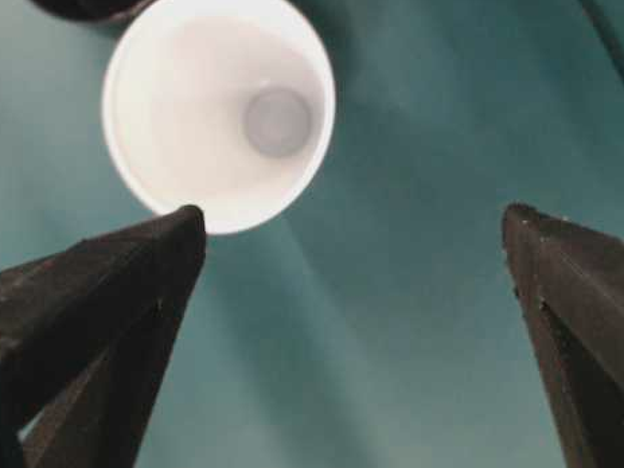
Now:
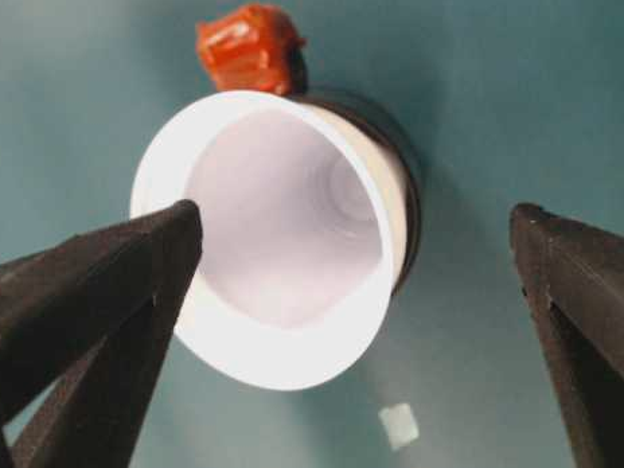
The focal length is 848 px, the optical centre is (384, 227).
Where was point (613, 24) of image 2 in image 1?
out of view
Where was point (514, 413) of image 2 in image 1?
[355, 151]
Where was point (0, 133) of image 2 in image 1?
out of view
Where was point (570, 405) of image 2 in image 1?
on the gripper
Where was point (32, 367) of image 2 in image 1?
on the gripper
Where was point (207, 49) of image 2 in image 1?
out of view
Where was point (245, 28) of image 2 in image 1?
out of view
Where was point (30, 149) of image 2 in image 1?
out of view
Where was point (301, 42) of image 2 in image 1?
out of view
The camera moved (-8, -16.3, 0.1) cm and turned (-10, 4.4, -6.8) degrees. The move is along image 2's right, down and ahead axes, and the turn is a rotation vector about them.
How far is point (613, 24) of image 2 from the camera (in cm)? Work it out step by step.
Same point in image 1: out of view, so can't triangulate
Depth ≈ 29.3 cm
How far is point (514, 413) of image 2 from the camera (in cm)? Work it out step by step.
Same point in image 1: (355, 151)
Lens distortion: small
With the camera's turn undone = (355, 151) rotated by (10, -4.4, 6.8) degrees = (306, -10)
Disparity in y = -10 - 413 = -423 px
Pixels from centre = -10 - 227 = -237 px
Depth = (focal length · move down - pixels from centre · move ahead) / disparity = (848 · (-16.3) - (-237) · 0.1) / (-423) = (-13822.4 - (-23.7)) / (-423) = -13798.7 / (-423) = 32.6 cm
